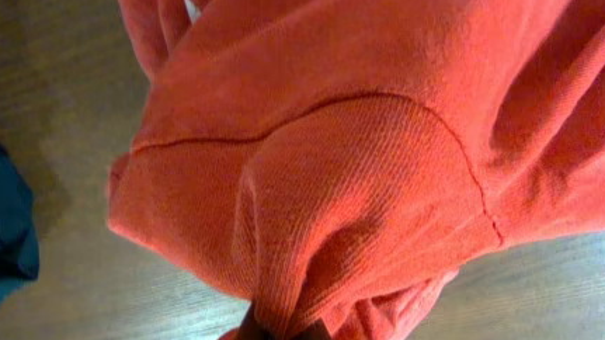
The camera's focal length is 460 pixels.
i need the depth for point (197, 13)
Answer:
I'd say 198 millimetres.
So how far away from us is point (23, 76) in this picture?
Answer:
That's 244 millimetres.
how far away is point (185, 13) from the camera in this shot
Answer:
Its depth is about 203 millimetres.
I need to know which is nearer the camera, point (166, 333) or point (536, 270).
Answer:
Point (536, 270) is in front.
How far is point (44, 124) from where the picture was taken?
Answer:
It's about 253 millimetres away.
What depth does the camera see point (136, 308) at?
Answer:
About 290 millimetres.
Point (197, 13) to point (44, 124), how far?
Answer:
That's roughly 122 millimetres.
